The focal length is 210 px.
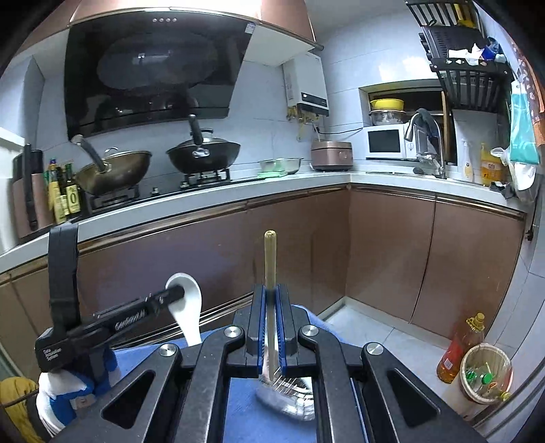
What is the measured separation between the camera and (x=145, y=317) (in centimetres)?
14.0

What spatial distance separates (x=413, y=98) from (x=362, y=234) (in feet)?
3.86

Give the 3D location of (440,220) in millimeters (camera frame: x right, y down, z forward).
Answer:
(709, -69, 651)

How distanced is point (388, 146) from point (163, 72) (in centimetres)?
141.0

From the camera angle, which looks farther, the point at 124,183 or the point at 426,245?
the point at 426,245

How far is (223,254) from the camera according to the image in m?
0.65

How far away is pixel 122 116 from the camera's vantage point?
705 mm

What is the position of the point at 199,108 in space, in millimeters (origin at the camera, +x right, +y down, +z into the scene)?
(-374, -692, 930)

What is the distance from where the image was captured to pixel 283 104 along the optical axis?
4.287ft

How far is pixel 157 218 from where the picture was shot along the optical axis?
0.49 meters

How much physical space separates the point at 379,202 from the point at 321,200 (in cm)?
29.3

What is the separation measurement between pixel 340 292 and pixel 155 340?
3.313ft

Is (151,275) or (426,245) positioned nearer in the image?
(151,275)

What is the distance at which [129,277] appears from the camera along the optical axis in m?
0.48

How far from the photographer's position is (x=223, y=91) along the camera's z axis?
2.967 ft

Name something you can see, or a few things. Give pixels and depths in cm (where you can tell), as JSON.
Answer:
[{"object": "brown cabinets", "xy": [392, 252], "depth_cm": 89.0}, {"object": "pale wooden stick", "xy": [270, 259]}]

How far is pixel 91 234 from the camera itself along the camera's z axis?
0.39 m

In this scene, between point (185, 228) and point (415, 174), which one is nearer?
point (185, 228)
